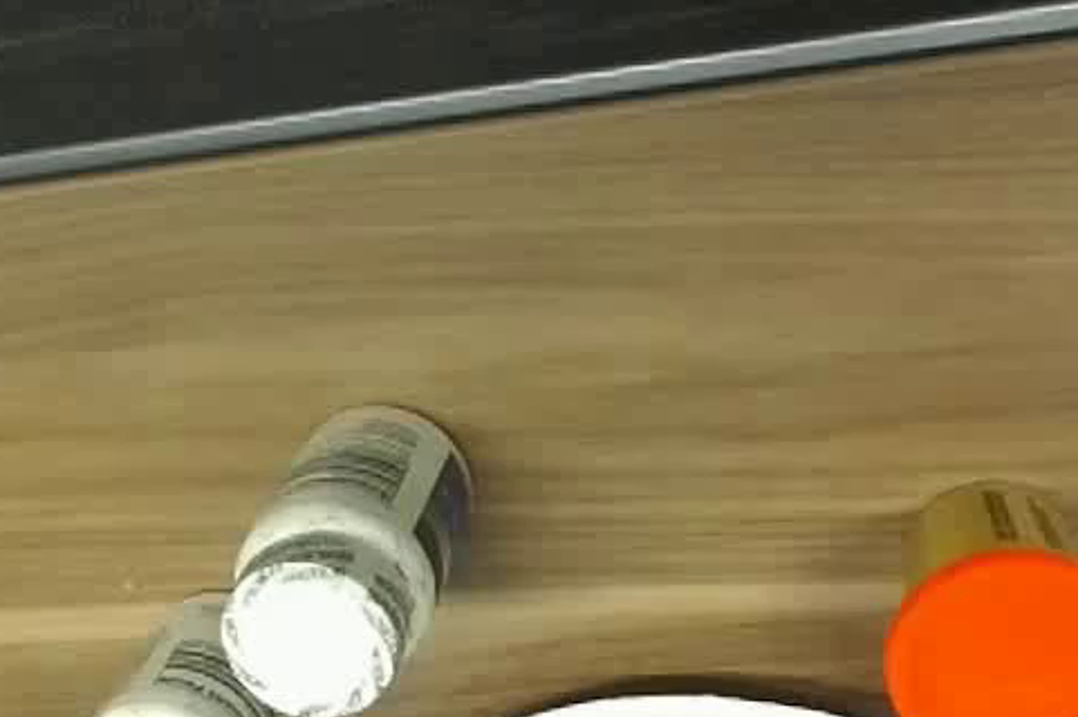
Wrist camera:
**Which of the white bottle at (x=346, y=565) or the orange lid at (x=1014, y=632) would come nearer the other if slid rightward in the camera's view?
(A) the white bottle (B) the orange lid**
(A)

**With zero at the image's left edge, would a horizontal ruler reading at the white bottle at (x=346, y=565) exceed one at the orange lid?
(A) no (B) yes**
(A)

